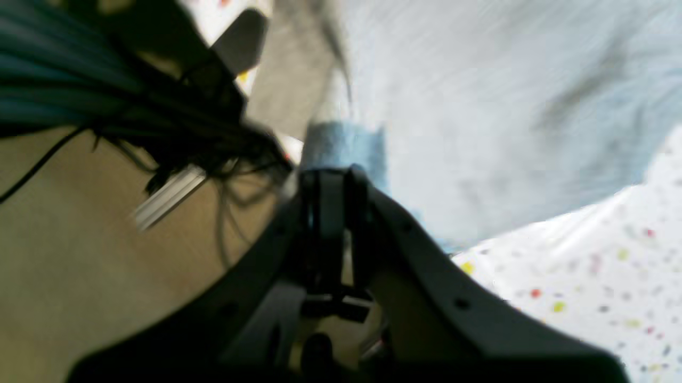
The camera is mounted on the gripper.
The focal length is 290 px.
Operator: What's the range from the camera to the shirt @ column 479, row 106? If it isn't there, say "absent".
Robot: 194mm.
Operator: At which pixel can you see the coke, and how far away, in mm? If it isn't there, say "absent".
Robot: absent
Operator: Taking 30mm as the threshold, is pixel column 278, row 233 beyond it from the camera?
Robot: yes
